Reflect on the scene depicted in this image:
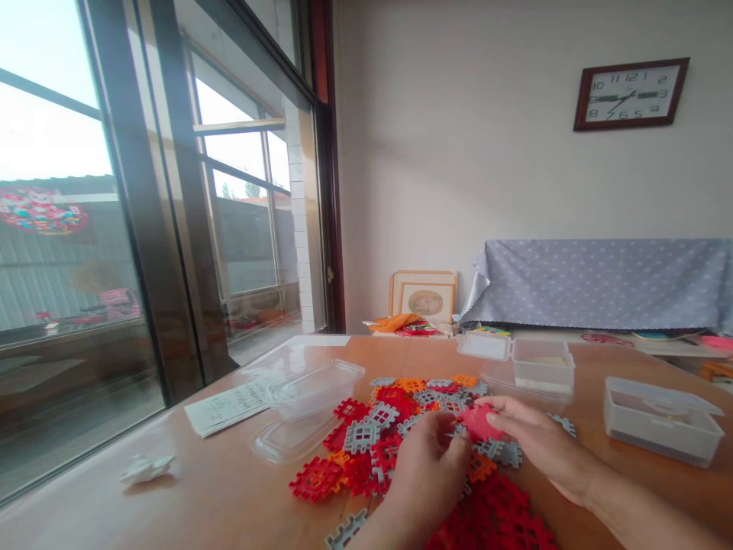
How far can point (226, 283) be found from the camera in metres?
2.967

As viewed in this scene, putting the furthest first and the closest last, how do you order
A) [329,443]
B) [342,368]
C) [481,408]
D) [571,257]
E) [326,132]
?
[326,132]
[571,257]
[342,368]
[329,443]
[481,408]

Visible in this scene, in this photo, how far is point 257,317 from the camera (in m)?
2.189

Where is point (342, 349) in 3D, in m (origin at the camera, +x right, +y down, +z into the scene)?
(-0.085, 0.360, 0.895)

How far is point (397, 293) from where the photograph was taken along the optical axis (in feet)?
5.999

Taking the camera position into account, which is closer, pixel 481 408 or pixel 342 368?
pixel 481 408

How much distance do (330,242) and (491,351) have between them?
52.70 inches

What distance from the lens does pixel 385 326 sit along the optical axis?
63.74 inches

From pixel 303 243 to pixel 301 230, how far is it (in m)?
0.111

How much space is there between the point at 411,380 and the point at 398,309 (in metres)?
1.246

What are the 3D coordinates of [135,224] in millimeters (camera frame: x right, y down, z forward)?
(-551, -159, 695)

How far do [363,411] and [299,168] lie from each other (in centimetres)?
170.0

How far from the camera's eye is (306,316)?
6.039 ft

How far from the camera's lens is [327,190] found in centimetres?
157.2

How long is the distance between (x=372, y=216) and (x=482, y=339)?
1.372 meters

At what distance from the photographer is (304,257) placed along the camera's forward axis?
5.863 feet

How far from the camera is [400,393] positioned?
508 millimetres

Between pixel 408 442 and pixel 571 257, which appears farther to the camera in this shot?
pixel 571 257

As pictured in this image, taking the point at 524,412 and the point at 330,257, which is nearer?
the point at 524,412

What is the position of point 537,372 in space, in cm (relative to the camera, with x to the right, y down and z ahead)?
(36.4, 27.6, 46.2)

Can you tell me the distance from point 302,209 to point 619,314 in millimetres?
2162

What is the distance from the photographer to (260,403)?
1.803 feet

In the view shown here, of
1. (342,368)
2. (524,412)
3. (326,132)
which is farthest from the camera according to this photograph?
(326,132)
